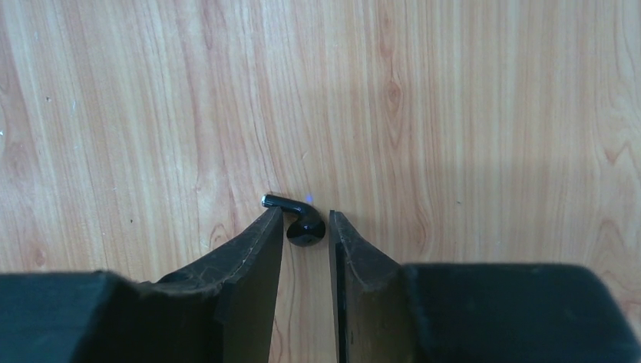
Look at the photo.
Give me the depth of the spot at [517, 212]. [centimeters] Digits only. 14.7
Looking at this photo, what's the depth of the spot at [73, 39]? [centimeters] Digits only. 14.4
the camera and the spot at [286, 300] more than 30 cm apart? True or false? false
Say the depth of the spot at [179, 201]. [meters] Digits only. 0.156
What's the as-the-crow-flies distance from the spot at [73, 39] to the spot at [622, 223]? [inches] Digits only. 10.1
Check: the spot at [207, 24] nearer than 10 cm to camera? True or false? false
